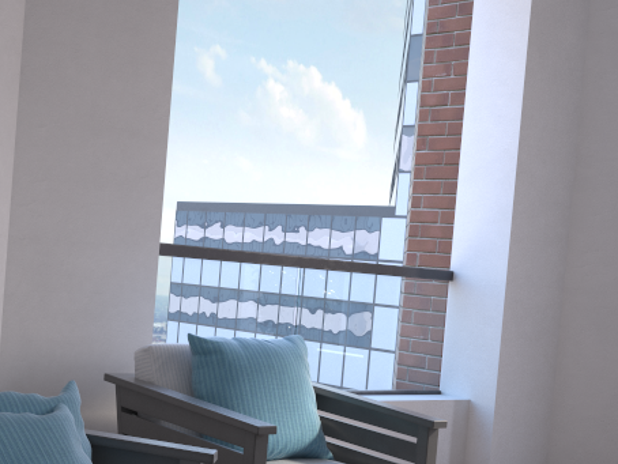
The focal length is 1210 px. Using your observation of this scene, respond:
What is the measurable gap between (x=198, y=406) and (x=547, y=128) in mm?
2829

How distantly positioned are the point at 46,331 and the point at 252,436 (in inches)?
38.2

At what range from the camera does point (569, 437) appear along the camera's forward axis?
19.2 feet

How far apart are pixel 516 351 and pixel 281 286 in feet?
4.15

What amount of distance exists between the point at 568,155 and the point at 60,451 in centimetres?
388

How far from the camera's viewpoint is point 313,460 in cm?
396

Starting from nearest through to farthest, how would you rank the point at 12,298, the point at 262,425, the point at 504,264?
the point at 262,425, the point at 12,298, the point at 504,264

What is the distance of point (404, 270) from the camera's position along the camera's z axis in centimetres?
561

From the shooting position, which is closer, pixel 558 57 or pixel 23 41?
pixel 23 41

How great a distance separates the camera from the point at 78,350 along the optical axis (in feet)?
13.4

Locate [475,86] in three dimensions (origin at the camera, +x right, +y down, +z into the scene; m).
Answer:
(0.80, -0.69, 5.84)

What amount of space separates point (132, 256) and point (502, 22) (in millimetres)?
2410

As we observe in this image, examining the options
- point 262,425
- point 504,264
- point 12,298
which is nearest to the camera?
point 262,425

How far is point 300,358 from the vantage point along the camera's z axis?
4.06 m

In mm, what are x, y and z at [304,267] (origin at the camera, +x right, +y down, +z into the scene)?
(-20, 154, 5189)

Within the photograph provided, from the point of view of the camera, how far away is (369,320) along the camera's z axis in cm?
549

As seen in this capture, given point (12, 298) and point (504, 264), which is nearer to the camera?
point (12, 298)

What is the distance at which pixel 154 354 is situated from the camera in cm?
390

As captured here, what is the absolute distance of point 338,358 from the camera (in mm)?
5371

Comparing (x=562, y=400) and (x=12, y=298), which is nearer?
(x=12, y=298)

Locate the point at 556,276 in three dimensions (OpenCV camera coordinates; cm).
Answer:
(120, 22, 585)

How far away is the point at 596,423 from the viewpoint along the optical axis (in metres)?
5.86

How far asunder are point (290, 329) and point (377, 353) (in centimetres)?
55
